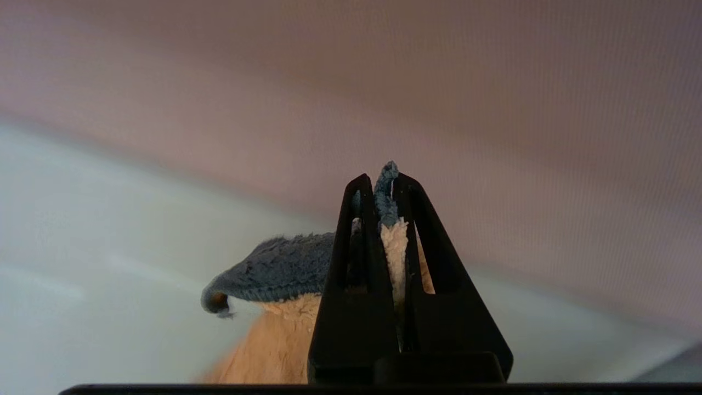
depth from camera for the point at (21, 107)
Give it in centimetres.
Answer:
20.3
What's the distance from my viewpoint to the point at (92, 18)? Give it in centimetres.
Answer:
17.0
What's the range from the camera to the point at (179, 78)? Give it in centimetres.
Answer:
18.3
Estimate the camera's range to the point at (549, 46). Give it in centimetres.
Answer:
16.2
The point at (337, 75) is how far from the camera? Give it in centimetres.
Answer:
17.4
